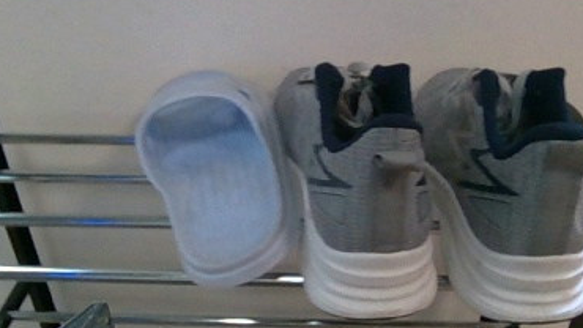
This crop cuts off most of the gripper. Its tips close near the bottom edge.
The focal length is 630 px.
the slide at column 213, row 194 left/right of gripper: left
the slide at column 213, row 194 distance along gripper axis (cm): 29.4
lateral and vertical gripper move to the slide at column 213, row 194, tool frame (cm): left by 8.4, then down by 15.1
